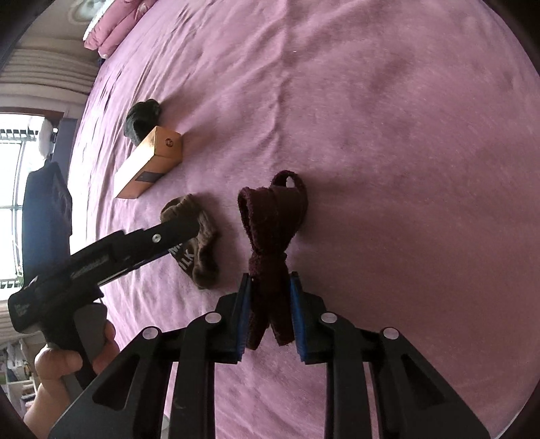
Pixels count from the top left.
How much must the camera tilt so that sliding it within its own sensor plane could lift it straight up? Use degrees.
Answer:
62°.
